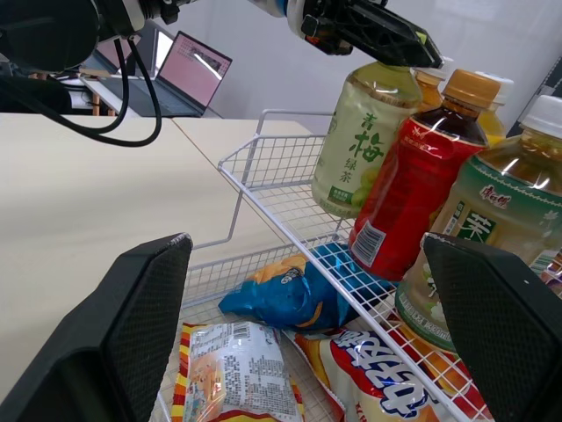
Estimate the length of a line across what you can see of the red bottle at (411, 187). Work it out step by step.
Physical span ≈ 14.8 cm
Opposite edges: (362, 266), (481, 76)
Apparent span = sqrt((481 - 362)^2 + (266 - 76)^2) = 224 px
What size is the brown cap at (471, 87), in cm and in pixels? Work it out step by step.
Physical span ≈ 2.8 cm
Opposite edges: (449, 80), (494, 96)
Apparent span = sqrt((494 - 449)^2 + (96 - 80)^2) = 48 px
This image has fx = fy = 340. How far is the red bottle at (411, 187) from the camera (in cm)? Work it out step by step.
Depth = focal length * physical span / apparent span = 340 * 14.8 / 224 = 22.5 cm
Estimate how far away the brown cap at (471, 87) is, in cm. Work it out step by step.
Depth = focal length * physical span / apparent span = 340 * 2.8 / 48 = 19.8 cm
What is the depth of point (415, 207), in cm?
22.7
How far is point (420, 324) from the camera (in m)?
0.214
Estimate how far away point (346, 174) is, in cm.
27.0
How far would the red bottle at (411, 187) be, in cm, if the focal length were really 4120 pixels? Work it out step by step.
Depth = focal length * physical span / apparent span = 4120 * 14.8 / 224 = 272.2 cm
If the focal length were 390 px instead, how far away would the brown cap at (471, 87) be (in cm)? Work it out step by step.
Depth = focal length * physical span / apparent span = 390 * 2.8 / 48 = 22.8 cm
